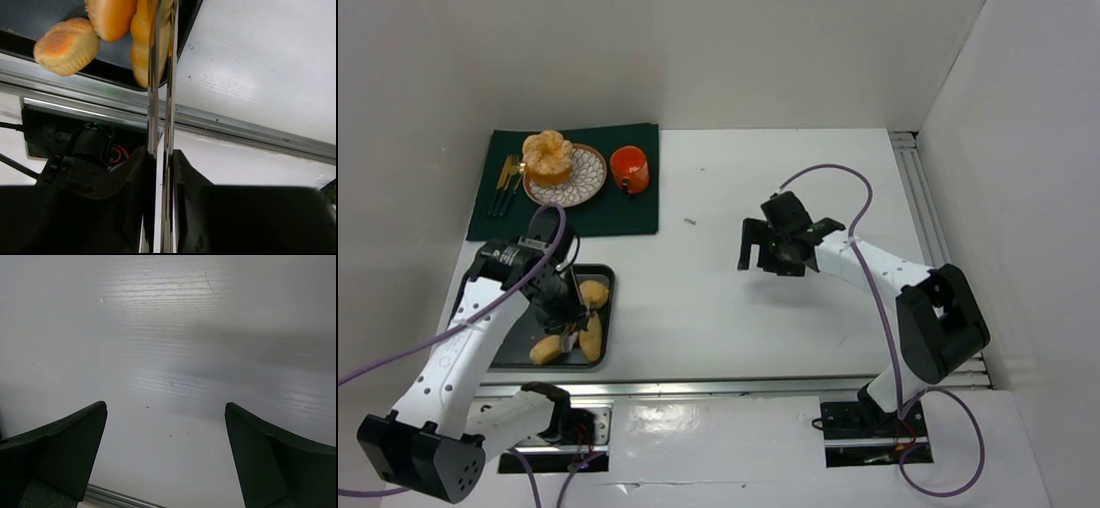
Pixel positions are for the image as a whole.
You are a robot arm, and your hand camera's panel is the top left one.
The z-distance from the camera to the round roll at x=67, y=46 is 184 millimeters.
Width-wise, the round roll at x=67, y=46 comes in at 59 millimeters.
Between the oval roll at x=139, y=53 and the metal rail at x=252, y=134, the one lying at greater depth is the metal rail.
